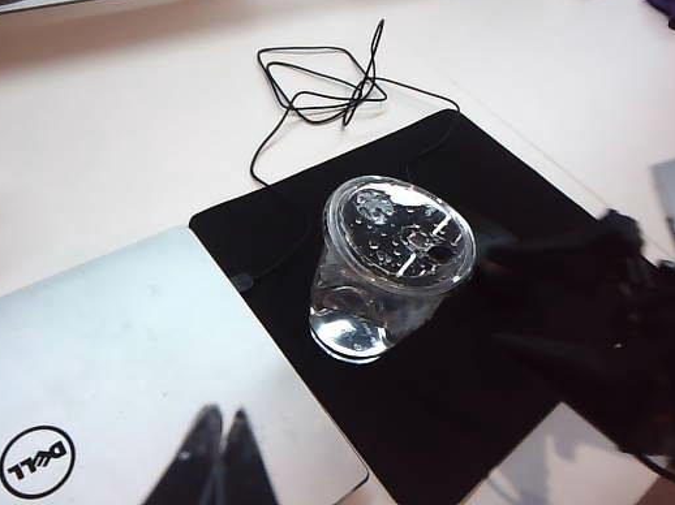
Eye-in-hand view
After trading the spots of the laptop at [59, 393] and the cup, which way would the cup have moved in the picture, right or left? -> Left.
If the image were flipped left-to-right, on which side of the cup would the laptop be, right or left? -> Right.
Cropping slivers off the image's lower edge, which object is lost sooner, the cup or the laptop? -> The laptop.
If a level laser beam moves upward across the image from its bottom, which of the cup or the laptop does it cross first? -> The laptop.
